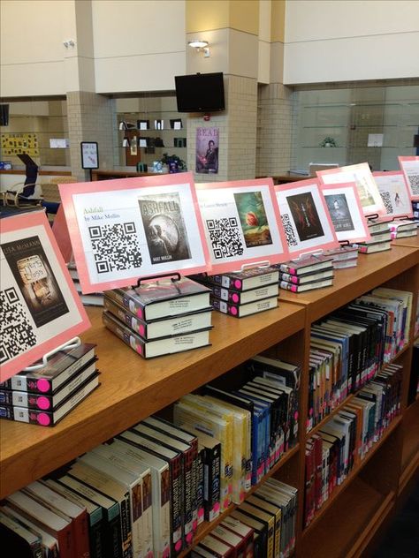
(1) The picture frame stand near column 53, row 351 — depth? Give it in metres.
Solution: 1.408 metres
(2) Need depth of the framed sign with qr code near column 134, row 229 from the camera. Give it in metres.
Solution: 1.676 metres
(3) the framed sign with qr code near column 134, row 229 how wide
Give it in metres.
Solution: 0.272 metres
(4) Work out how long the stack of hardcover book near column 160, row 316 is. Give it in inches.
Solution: 8.4 inches
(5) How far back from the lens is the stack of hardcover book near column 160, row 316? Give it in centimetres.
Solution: 157.8 centimetres
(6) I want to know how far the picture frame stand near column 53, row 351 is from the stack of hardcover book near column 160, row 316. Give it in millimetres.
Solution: 249 millimetres
